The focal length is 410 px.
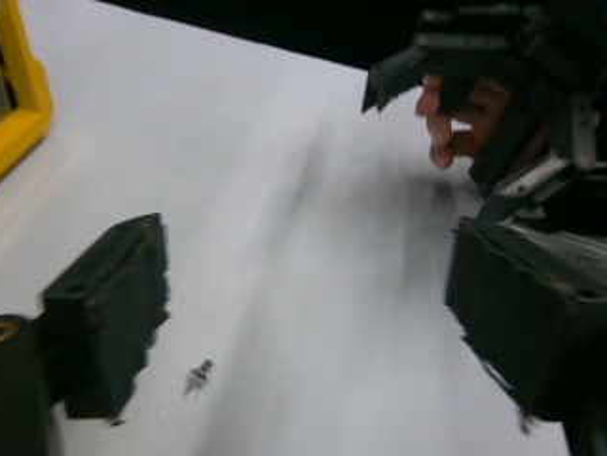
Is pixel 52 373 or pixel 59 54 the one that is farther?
pixel 59 54

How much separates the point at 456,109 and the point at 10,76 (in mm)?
278

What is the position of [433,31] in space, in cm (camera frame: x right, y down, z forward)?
(7.3, -11.1, 23.8)

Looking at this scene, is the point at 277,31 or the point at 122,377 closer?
the point at 122,377

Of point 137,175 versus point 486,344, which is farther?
point 137,175

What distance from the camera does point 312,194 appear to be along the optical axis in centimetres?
30.0

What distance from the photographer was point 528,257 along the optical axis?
0.081 m

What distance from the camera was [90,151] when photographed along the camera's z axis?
27.5cm

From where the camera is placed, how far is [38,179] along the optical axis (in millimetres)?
249

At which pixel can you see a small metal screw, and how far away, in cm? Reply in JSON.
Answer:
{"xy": [200, 373], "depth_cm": 19.1}

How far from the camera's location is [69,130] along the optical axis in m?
0.285

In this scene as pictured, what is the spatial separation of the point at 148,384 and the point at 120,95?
9.55 inches

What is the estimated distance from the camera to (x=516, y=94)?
0.240 m

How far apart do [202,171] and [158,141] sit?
45mm

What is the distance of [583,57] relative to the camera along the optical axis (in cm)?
21.8

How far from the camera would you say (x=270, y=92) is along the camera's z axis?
0.380 meters

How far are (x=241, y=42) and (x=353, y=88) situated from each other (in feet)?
0.427

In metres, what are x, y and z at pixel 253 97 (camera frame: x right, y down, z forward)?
(-0.046, -0.117, 0.367)
